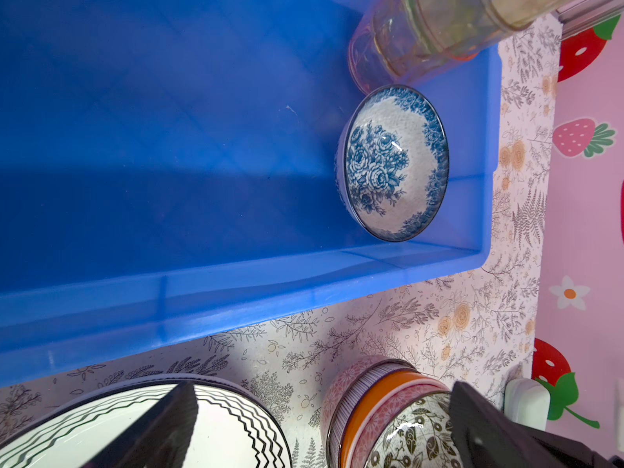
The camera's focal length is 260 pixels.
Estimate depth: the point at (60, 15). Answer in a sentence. Measured from the camera, the point at (60, 15) is 17.0 cm away.
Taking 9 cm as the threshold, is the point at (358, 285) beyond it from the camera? yep
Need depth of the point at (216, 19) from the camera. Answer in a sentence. In this image, the depth of the point at (216, 19) is roughly 20.7 cm.
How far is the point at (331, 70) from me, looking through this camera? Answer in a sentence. The point at (331, 70) lies at roughly 25.1 cm from the camera.
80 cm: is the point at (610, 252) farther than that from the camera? nope
